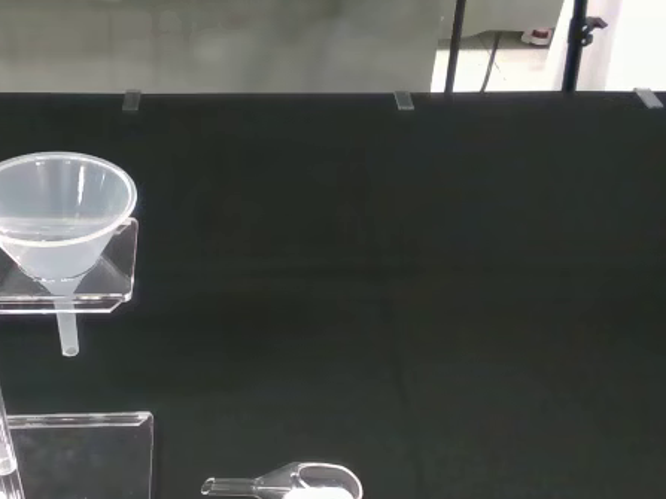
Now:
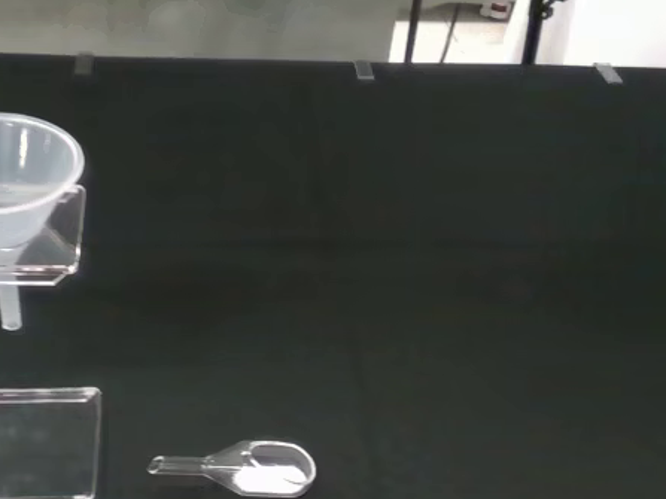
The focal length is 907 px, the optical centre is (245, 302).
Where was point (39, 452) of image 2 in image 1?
[96, 473]
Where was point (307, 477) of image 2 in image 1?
[355, 498]
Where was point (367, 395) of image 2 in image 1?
[413, 417]
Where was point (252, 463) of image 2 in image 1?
[301, 485]
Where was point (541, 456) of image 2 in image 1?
[588, 476]
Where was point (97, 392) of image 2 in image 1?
[150, 416]
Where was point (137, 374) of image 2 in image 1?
[188, 398]
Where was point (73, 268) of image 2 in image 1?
[128, 296]
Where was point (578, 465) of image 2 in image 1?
[626, 485]
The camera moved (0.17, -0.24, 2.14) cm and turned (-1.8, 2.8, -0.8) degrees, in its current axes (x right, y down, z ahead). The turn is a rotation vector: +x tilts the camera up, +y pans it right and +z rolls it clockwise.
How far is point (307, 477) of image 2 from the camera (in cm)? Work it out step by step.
Match in image 1: (355, 498)
Lens distortion: small
With the camera's turn undone = (355, 498) rotated by (1.8, -2.8, 0.8) degrees = (307, 469)
Parallax in y = 469 - 477 = -8 px, too small to triangulate
Depth: about 58.9 cm
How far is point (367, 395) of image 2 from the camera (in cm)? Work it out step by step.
Match in image 1: (413, 417)
Lens distortion: small
With the camera's turn undone = (413, 417) rotated by (1.8, -2.8, 0.8) degrees = (366, 389)
Parallax in y = 389 - 395 = -6 px, too small to triangulate
Depth: about 65.7 cm
